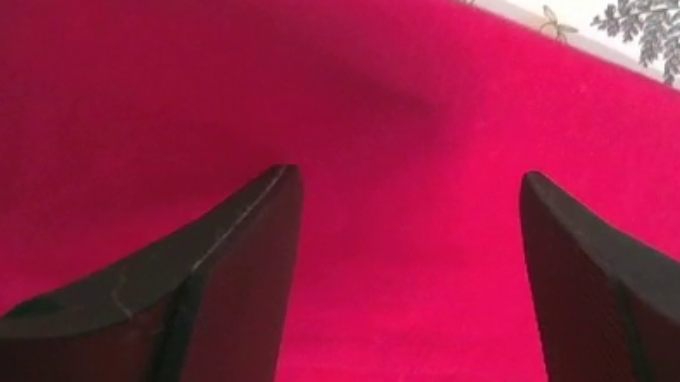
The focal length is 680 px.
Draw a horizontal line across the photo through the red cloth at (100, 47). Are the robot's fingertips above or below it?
below
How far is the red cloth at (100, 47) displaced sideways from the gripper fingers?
left: 0.061 m
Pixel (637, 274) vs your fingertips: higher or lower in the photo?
lower
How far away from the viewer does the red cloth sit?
0.136 m
